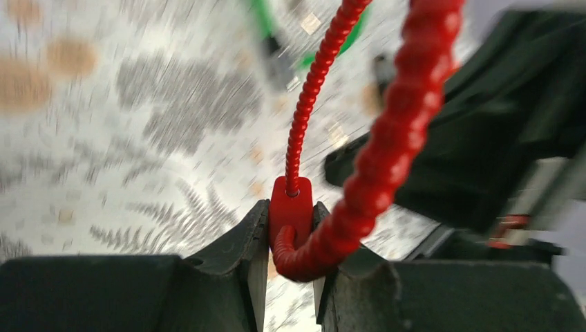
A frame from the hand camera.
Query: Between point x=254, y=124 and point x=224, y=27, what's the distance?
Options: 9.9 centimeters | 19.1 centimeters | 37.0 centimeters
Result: 9.9 centimeters
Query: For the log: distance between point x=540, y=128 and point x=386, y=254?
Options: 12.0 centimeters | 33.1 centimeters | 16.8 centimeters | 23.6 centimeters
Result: 33.1 centimeters
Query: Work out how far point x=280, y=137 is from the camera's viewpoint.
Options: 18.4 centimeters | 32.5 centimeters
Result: 32.5 centimeters
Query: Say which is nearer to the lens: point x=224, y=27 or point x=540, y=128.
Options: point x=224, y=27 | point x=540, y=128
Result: point x=540, y=128
